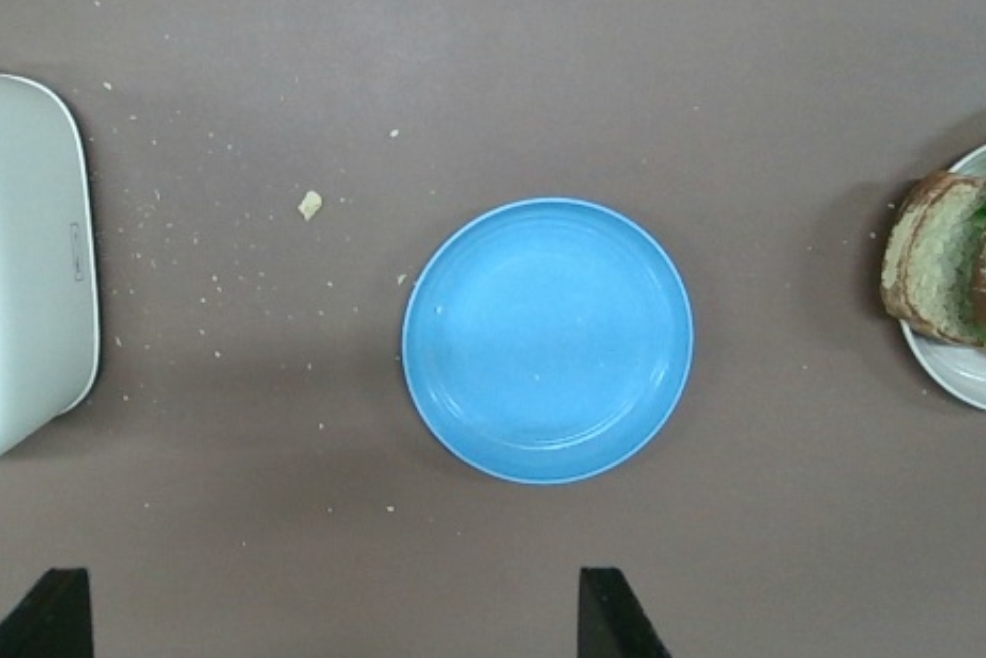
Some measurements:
What's the depth to the blue plate at (546, 329)?

57.9 centimetres

Determine whether the blue plate at (546, 329) is narrower than 44 centimetres. Write 1 for yes and 0 for no.

1

